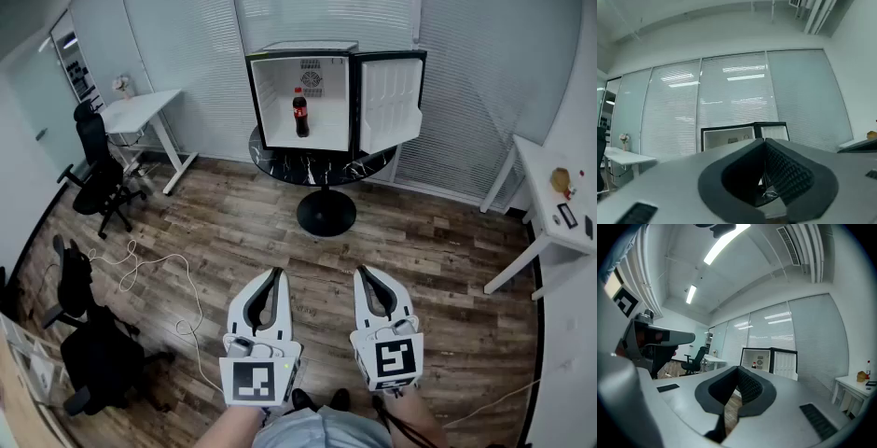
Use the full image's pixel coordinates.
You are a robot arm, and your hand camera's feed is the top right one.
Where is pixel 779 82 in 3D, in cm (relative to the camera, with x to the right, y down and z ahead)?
(59.7, -40.4, 151.8)

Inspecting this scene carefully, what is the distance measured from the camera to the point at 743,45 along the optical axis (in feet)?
5.63

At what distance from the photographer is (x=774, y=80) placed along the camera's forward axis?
1534mm

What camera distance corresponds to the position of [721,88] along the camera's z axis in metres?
1.67

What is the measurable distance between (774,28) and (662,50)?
2.36 meters

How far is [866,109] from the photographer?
105.0 centimetres

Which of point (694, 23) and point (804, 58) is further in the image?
point (694, 23)

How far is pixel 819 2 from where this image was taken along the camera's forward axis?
0.86 m

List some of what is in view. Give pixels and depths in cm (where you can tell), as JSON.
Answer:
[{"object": "fridge", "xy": [727, 136], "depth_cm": 110.0}, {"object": "desk", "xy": [625, 156]}, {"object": "blinds", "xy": [735, 86], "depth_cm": 163.8}]

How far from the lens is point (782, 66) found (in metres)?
1.54

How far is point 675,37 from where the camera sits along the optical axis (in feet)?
6.75

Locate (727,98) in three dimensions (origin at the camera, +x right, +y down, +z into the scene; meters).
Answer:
(-0.135, -0.182, 1.630)

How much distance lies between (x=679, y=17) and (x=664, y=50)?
0.88 m

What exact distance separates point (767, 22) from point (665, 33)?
7.849 feet

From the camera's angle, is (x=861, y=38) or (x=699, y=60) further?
(x=699, y=60)

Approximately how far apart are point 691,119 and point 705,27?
181.9 cm

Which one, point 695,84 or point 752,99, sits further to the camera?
point 695,84

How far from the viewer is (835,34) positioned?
49.03 inches
